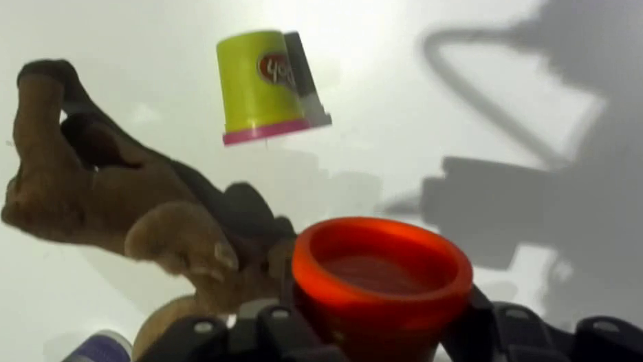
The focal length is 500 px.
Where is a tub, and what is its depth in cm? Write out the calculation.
Pixel: (382, 310)
Endpoints: (294, 250), (441, 334)
Size in the image = √((441 − 294)² + (334 − 250)²) = 169 px
True size ≈ 4.7 cm
Depth = focal length × true size / size in the image = 500 × 4.7 / 169 = 13.9 cm
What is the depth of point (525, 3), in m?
0.246
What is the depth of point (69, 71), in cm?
33.5
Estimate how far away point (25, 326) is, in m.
0.446
